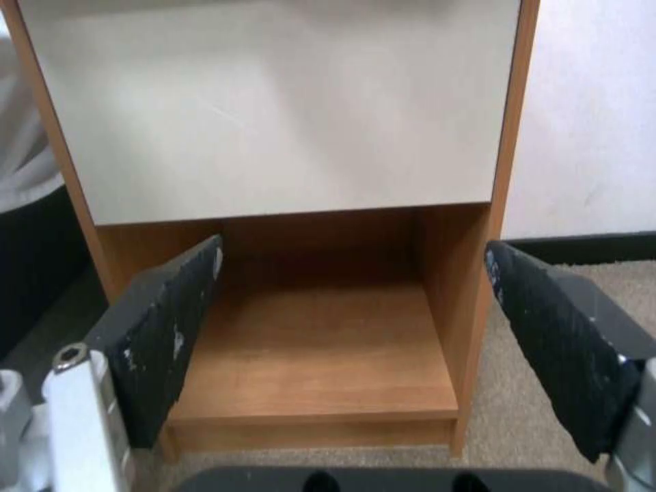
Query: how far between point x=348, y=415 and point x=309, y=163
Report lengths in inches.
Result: Roughly 9.9 in.
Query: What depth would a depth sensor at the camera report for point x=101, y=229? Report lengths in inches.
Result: Roughly 12.4 in.
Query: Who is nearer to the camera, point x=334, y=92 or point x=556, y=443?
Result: Point x=334, y=92.
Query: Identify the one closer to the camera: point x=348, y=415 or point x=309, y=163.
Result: Point x=309, y=163.
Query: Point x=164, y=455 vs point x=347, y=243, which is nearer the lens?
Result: Point x=164, y=455.
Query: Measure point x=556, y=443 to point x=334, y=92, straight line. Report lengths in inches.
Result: Roughly 18.0 in.
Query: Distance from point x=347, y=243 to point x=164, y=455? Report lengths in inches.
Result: Roughly 15.5 in.
